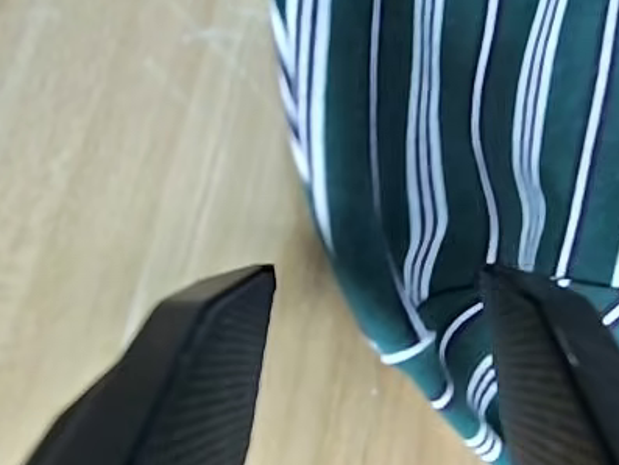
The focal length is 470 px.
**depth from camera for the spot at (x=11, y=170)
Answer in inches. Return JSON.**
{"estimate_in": 3.5}

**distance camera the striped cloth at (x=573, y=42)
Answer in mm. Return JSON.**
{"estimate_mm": 140}

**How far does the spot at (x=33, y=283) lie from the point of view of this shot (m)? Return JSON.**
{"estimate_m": 0.091}

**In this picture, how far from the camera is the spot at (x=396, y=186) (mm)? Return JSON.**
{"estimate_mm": 121}

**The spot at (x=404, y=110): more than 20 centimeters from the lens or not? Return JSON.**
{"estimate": false}

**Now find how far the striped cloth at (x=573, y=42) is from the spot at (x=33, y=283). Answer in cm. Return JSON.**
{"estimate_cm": 15.4}

